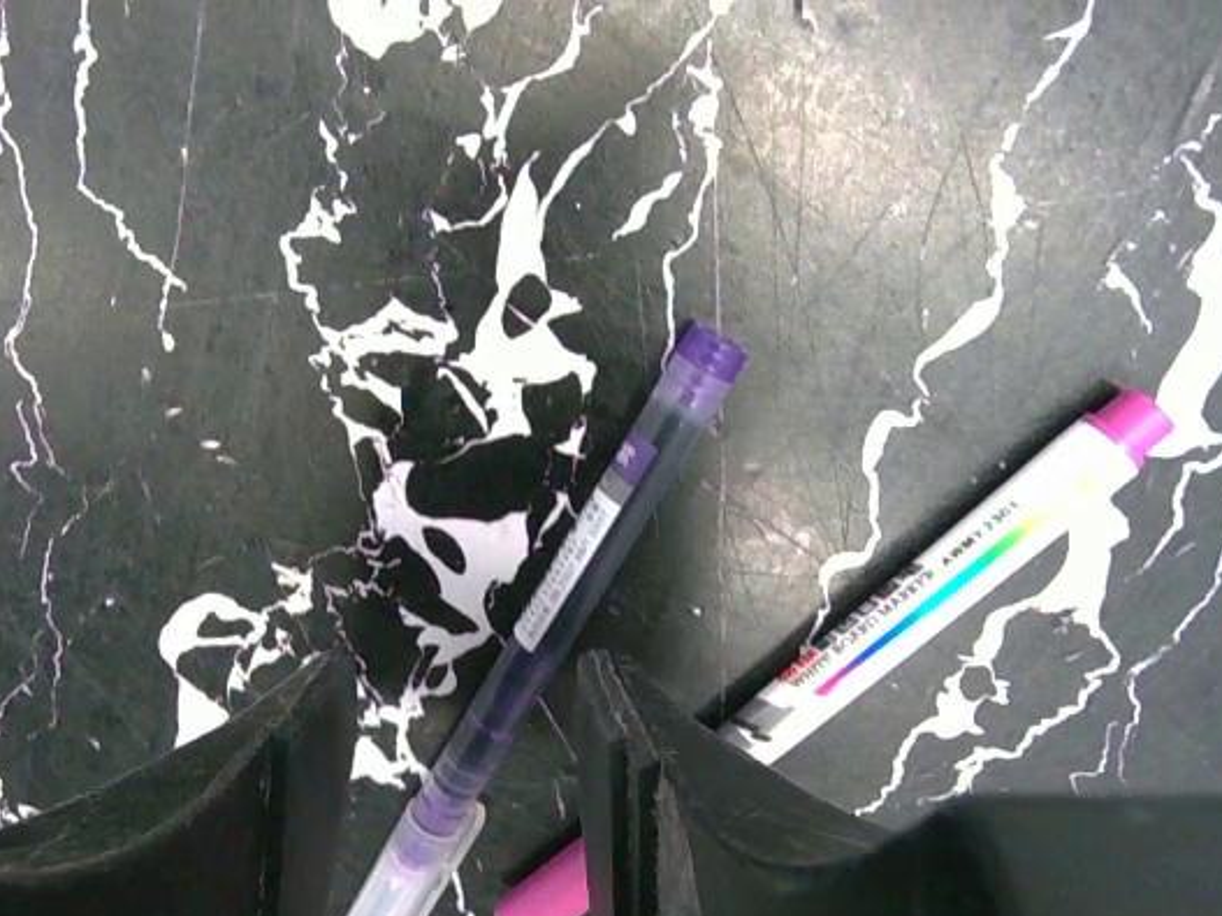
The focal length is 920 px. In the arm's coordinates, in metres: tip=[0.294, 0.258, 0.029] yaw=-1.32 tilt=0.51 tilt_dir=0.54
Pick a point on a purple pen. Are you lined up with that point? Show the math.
Purple pen: pixel (559, 615)
Going straight down, the gripper lands at: (478, 630)
Offset right in the picture ≈ 0.015 m
Offset up in the picture ≈ 0.009 m
Picture right, in the arm's axes = (cos(yaw), sin(yaw)) = (cos(-1.32), sin(-1.32)) = (0.248, -0.969)
Picture up, in the arm's axes = (-sin(yaw), cos(yaw)) = (0.969, 0.248)
Move = offset right · picture right + offset up · picture up = 0.015 · (0.248, -0.969) + 0.009 · (0.969, 0.248) = (0.012, -0.012) m
Goal = tip + move = (0.294, 0.258) + (0.012, -0.012) = (0.306, 0.246) m
Distance to move = √(0.012² + (-0.012)²) = 0.017 m
Lined up (within 0.02 m)? 0.017 < 0.02, so yes
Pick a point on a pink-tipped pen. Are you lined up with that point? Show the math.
Pink-tipped pen: pixel (954, 580)
Going straight down, the gripper lands at: (478, 630)
Offset right in the picture ≈ 0.075 m
Offset up in the picture ≈ 0.019 m
Picture right, in the arm's axes = (cos(yaw), sin(yaw)) = (cos(-1.32), sin(-1.32)) = (0.248, -0.969)
Picture up, in the arm's axes = (-sin(yaw), cos(yaw)) = (0.969, 0.248)
Move = offset right · picture right + offset up · picture up = 0.075 · (0.248, -0.969) + 0.019 · (0.969, 0.248) = (0.037, -0.068) m
Goal = tip + move = (0.294, 0.258) + (0.037, -0.068) = (0.331, 0.190) m
Distance to move = √(0.037² + (-0.068)²) = 0.077 m
Lined up (within 0.02 m)? 0.077 ≥ 0.02, so no
